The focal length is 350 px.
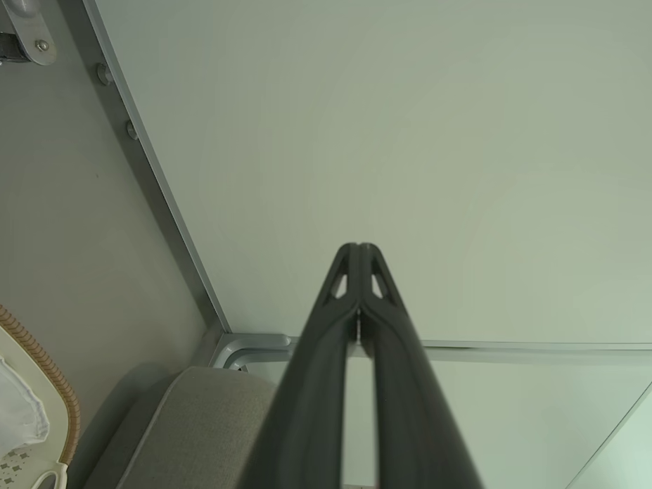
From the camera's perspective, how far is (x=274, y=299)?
0.820 meters

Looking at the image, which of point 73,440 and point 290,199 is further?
point 290,199

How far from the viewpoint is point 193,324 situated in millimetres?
890

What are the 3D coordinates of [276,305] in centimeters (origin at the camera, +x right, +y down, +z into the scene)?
(-11.5, 14.3, 83.1)

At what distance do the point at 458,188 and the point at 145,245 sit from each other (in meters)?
0.624

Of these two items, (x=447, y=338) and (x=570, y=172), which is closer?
(x=570, y=172)

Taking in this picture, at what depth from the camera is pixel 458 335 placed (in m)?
0.813

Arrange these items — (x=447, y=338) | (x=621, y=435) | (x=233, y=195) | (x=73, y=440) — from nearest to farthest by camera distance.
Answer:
(x=73, y=440) → (x=233, y=195) → (x=447, y=338) → (x=621, y=435)

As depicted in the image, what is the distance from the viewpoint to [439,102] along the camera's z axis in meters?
0.500

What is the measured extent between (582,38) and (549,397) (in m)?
0.865

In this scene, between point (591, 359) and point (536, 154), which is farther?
point (591, 359)

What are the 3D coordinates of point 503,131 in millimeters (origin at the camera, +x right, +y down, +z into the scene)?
(277, -176, 509)

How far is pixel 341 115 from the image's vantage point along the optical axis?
1.764ft

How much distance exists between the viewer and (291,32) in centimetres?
47.6

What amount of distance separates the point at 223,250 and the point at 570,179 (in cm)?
67.0

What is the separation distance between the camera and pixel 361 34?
18.25 inches

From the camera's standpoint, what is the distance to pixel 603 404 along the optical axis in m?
0.856

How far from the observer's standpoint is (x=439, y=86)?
1.599 ft

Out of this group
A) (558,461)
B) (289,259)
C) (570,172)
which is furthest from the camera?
(558,461)

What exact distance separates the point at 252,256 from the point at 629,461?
1319mm

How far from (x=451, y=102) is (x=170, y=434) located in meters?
0.693

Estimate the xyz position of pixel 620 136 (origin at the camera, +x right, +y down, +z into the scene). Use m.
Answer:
(0.449, -0.164, 0.476)

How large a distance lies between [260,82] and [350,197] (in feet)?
0.790
